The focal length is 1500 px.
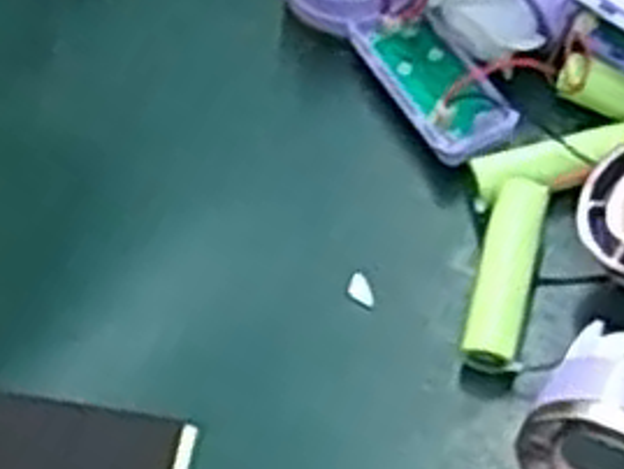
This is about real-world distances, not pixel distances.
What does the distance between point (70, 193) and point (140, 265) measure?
0.109 feet

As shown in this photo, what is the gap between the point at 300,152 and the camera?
431 millimetres

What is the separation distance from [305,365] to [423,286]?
0.038 meters

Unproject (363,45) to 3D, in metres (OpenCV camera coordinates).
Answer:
(0.015, -0.055, 0.436)

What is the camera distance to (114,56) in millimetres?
453

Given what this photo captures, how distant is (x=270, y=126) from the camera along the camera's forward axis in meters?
0.438

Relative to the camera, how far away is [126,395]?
382mm

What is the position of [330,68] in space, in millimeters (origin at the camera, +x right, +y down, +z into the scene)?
(6, -49, 441)

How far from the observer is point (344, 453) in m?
0.371

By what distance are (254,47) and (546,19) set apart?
0.295 feet

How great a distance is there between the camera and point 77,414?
374 millimetres

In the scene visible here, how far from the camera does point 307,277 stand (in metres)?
0.405

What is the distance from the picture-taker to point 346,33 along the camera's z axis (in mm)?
439

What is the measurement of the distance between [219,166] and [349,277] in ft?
0.185

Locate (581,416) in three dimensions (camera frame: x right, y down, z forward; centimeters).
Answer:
(5.9, 4.0, 32.8)

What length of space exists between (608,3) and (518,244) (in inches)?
2.88

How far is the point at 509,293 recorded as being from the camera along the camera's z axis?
1.262 ft
